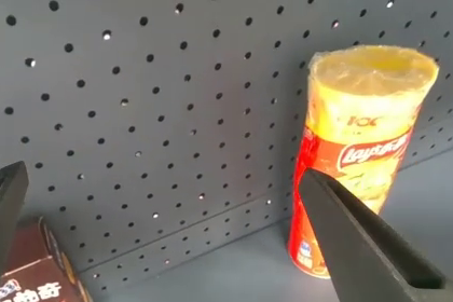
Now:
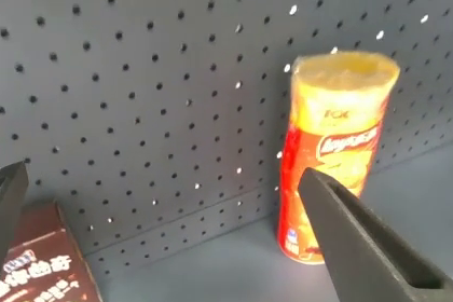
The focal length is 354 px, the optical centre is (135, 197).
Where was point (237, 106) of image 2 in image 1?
[245, 108]
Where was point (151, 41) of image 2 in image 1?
[146, 38]
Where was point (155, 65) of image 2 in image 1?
[151, 65]
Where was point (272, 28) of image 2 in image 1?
[285, 19]
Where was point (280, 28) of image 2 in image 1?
[295, 19]
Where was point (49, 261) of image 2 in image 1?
[36, 289]
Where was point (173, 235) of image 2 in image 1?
[174, 247]
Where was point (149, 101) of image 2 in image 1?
[144, 107]
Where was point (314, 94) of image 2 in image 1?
[336, 98]
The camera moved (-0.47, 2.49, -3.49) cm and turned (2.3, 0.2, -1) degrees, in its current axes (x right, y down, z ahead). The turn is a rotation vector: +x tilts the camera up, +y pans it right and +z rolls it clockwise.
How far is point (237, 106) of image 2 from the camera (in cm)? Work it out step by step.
Match in image 1: (245, 108)
Lens distortion: small
Without the rotation = (245, 108) rotated by (-2.3, -0.2, 1) degrees = (244, 125)
Parallax in y = 125 - 106 = 19 px
Pixels from centre = 125 - 197 = -72 px
Depth = (focal length · move down - pixels from centre · move ahead) / parallax = (354 · 2.49 - (-72) · (-3.49)) / 19 = (881.46 - 251.28) / 19 = 630.18 / 19 = 33.2 cm
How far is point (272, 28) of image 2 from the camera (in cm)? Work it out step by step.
Match in image 1: (285, 19)
Lens distortion: small
Without the rotation = (285, 19) rotated by (-2.3, -0.2, 1) degrees = (284, 39)
Parallax in x = 284 - 272 = 12 px
Pixels from centre = 284 - 135 = 149 px
Depth = (focal length · move right - pixels from centre · move ahead) / parallax = (354 · (-0.47) - 149 · (-3.49)) / 12 = (-166.38 - (-520.01)) / 12 = 353.63 / 12 = 29.5 cm
